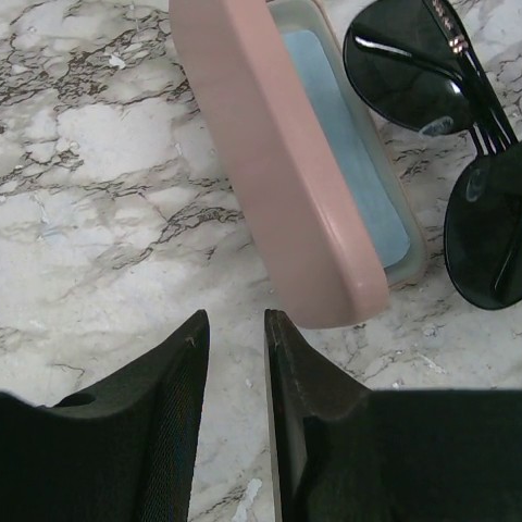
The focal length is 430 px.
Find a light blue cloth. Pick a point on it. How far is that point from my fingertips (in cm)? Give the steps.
Where the fingertips would meet: at (236, 319), depth: about 14.9 cm
Light blue cloth: at (380, 216), depth: about 22.5 cm
Ahead = object depth - fingertip depth = 22.5 - 14.9 = 7.6 cm
Right of the fingertips: about 7.2 cm
Down from the fingertips: about -4.5 cm
Distance = sqrt(ahead^2 + right^2 + down^2) = sqrt(7.6^2 + 7.2^2 + (-4.5)^2) = 11.4 cm
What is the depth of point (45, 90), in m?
0.216
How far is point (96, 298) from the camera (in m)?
0.207
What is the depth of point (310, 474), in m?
0.055
